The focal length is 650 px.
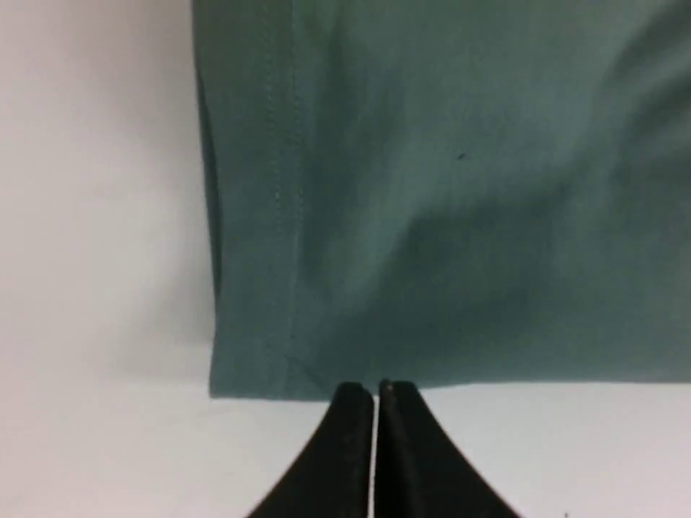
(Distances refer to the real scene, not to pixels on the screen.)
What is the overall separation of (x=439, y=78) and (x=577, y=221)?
0.188 feet

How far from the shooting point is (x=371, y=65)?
6.62 inches

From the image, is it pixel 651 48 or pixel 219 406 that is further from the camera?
pixel 219 406

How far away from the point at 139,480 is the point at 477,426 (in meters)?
0.108

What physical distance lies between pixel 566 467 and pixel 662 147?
0.102 m

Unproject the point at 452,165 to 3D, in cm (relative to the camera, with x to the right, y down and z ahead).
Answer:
(2.9, -2.6, 17.8)

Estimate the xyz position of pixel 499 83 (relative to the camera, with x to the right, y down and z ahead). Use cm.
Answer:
(4.0, -4.6, 16.9)

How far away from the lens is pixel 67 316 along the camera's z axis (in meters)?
0.192

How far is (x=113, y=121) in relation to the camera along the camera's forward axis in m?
0.173

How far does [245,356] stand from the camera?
0.631 ft

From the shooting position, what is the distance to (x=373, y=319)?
19.0cm

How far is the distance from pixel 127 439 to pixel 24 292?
0.054 meters

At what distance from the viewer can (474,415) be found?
199mm

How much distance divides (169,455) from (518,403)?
4.32 inches

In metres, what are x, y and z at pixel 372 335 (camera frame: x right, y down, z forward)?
(0.008, 0.023, 0.191)

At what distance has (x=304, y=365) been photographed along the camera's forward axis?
0.193m

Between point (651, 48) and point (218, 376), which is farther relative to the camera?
point (218, 376)

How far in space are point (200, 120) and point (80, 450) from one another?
0.110 m

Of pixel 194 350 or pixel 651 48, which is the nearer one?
pixel 651 48

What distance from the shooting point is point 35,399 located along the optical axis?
0.200 m

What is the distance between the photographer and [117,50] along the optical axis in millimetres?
168
